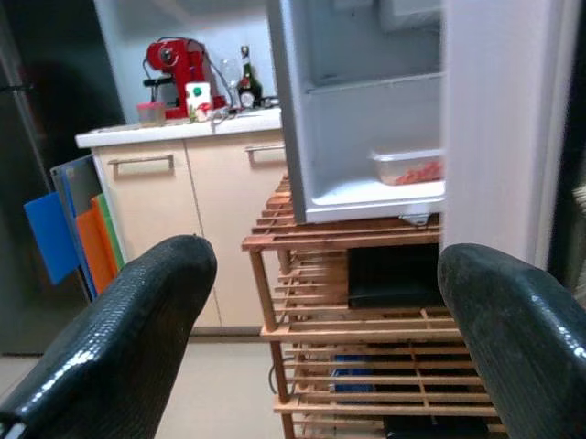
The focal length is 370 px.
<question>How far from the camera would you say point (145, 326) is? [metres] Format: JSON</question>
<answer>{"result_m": 0.064}</answer>
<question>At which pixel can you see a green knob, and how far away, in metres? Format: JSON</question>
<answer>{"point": null, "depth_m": null}</answer>
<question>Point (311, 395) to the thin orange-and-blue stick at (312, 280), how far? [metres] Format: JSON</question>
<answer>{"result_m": null}</answer>
